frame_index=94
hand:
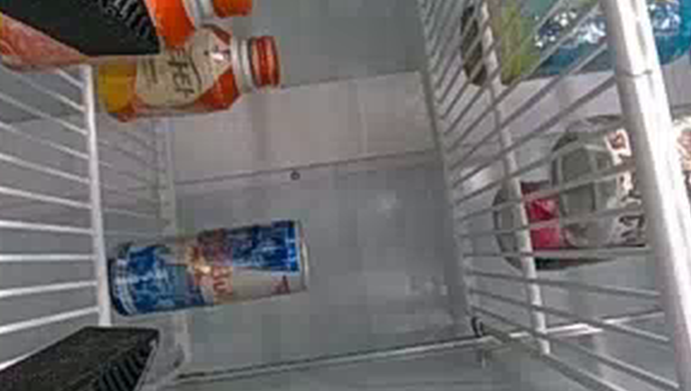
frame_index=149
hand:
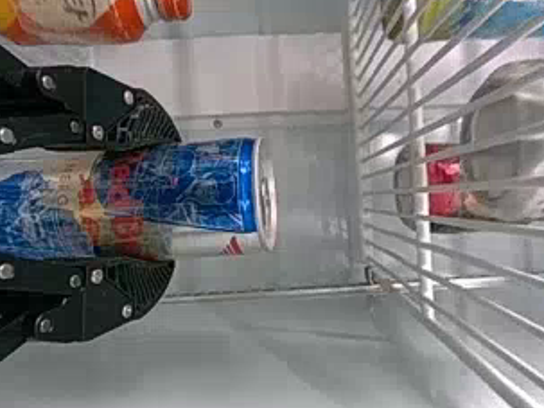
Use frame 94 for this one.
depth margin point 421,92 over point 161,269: 0.182 m
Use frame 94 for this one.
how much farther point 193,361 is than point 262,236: 0.147 m
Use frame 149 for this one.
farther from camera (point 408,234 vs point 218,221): point 408,234
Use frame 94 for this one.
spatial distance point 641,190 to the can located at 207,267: 0.259 m
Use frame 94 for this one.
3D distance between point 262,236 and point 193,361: 0.216 m
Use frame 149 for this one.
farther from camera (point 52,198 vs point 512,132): point 52,198
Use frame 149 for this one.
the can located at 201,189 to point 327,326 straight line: 0.178 m
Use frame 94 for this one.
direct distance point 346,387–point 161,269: 0.159 m
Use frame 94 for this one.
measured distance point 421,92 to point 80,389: 0.449 m
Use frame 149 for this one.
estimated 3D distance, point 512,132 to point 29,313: 0.165 m
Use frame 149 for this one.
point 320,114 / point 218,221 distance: 0.282 m
